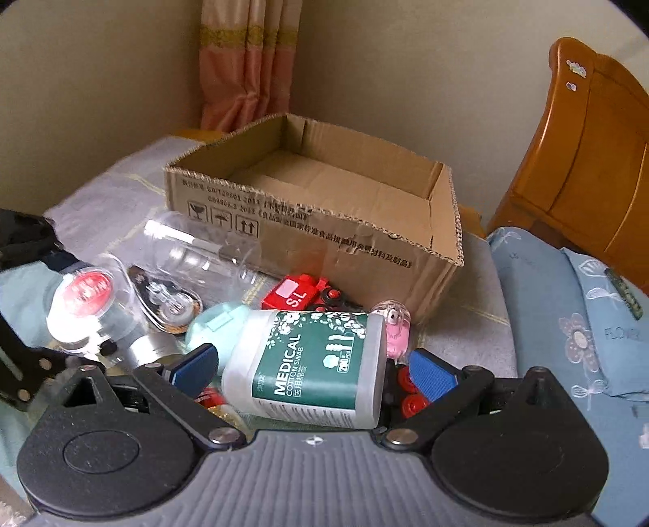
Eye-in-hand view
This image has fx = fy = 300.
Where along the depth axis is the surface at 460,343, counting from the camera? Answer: approx. 24.6 cm
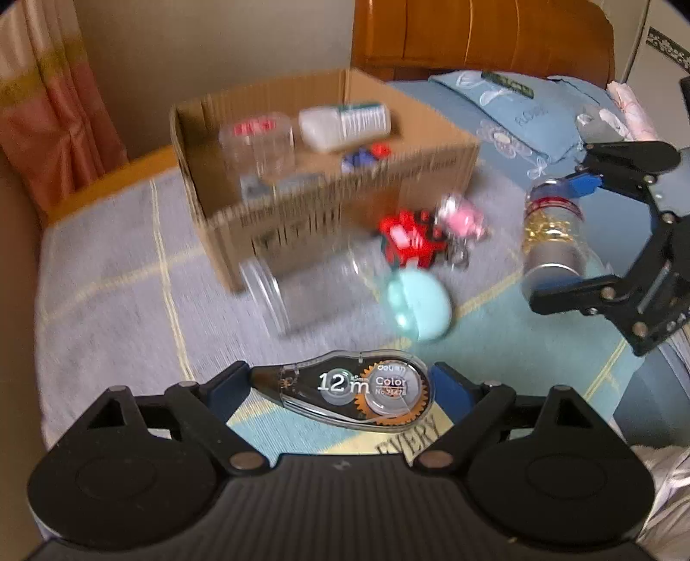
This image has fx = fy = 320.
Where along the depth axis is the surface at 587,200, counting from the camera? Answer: approx. 52.8 cm
